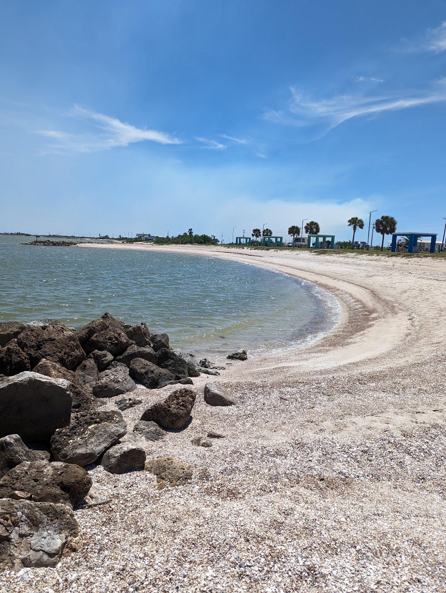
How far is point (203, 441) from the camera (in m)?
5.445
